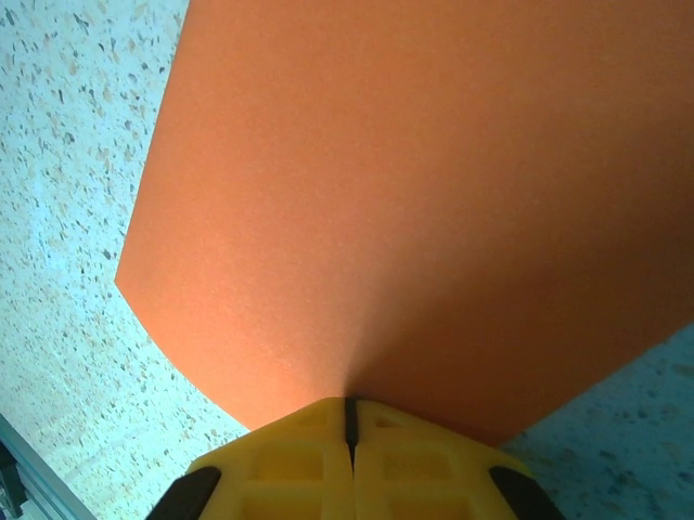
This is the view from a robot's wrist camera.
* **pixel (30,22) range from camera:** 12cm
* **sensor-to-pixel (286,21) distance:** 7cm
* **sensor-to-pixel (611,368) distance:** 6cm
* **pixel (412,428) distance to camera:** 7cm
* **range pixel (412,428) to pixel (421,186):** 4cm
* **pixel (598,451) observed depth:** 7cm
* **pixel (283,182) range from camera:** 8cm
